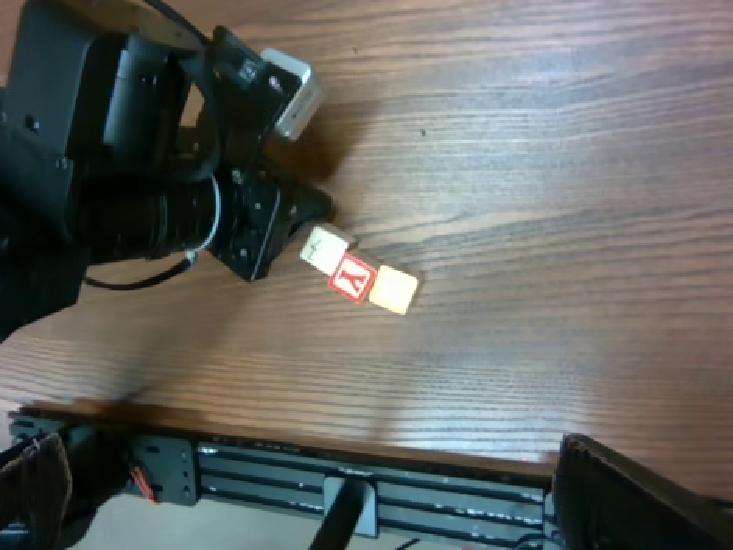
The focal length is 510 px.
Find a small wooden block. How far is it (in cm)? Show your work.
Position in the image: (394, 290)
Opposite edges: (386, 309), (401, 271)
Size in the image = √((401 - 386)² + (309 - 271)²) = 41 px
Actual size ≈ 3.1 cm
Distance from the camera = focal length × actual size / size in the image = 510 × 3.1 / 41 = 38.6 cm
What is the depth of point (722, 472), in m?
0.35
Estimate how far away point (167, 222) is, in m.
0.27
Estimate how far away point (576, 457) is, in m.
0.09
